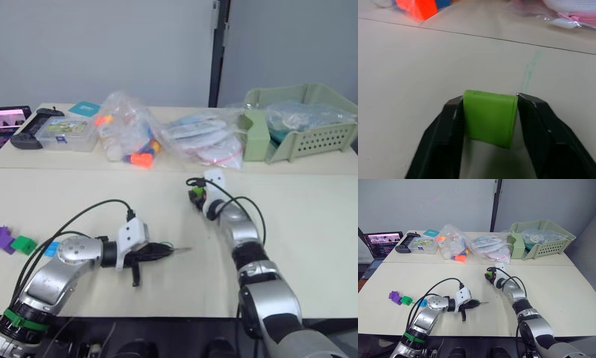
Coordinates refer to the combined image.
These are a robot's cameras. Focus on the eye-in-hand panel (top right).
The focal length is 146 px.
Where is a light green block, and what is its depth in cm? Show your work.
Location: (488, 119)
Edge pixels: (464, 115), (514, 122)
Size in pixels = sqrt((514 - 464)^2 + (122 - 115)^2) = 50 px
Real size ≈ 2.9 cm
Depth = focal length * real size / size in pixels = 146 * 2.9 / 50 = 8.5 cm
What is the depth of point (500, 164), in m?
0.09
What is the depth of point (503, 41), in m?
0.16
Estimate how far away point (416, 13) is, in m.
0.20
